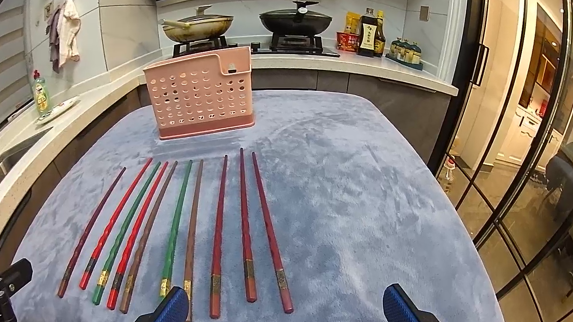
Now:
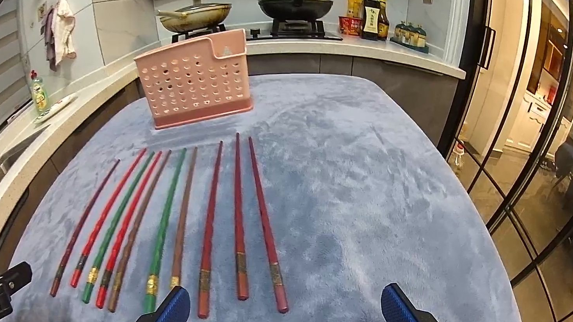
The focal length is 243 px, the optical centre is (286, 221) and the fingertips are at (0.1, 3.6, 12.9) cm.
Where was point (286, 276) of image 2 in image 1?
[290, 281]
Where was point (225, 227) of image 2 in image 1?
[234, 236]
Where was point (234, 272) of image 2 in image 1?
[242, 277]
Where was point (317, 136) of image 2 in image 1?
[316, 154]
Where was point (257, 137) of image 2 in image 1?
[260, 153]
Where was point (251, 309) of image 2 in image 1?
[260, 310]
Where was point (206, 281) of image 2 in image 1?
[217, 285]
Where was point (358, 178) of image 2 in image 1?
[354, 194]
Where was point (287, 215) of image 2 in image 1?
[290, 227]
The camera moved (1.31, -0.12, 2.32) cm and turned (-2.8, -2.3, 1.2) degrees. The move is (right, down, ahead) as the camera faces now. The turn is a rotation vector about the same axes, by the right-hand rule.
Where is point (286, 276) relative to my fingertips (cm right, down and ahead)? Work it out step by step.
Match in image 1: (290, 281)
Lens distortion: small
With the camera's turn undone = (290, 281) rotated by (2.8, 2.3, -1.2) degrees = (301, 268)
Shift in x = 301 - 286 = 15 px
Pixels from centre = 301 - 286 = 15 px
Depth = (focal length · move right - pixels from centre · move ahead) / shift = (243 · 1.31 - 15 · 2.32) / 15 = (318.33 - 34.8) / 15 = 283.53 / 15 = 18.9 cm
Right of the camera = (x - centre x) · depth / focal length = (286 - 286) · 18.9 / 243 = 0.0 cm
Down from the camera = (y - centre y) · depth / focal length = (276 - 221) · 18.9 / 243 = 4.3 cm
Offset = (right, down, depth) - fingertips = (0.0, 4.3, 18.9) - (0.1, 3.6, 12.9) = (-0.1, 0.7, 6.0) cm
Is that point where the fingertips would close? no
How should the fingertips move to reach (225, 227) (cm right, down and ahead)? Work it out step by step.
Match in image 1: (234, 236)
Lens distortion: small
With the camera's turn undone = (234, 236) rotated by (2.8, 2.3, -1.2) degrees = (244, 225)
Shift in x = 244 - 225 = 19 px
Pixels from centre = 244 - 286 = -42 px
Depth = (focal length · move right - pixels from centre · move ahead) / shift = (243 · 1.31 - (-42) · 2.32) / 19 = (318.33 - (-97.44)) / 19 = 415.77 / 19 = 21.9 cm
Right of the camera = (x - centre x) · depth / focal length = (225 - 286) · 21.9 / 243 = -5.5 cm
Down from the camera = (y - centre y) · depth / focal length = (227 - 221) · 21.9 / 243 = 0.5 cm
Offset = (right, down, depth) - fingertips = (-5.5, 0.5, 21.9) - (0.1, 3.6, 12.9) = (-5.6, -3.1, 9.0) cm
Is that point where the fingertips would close? no
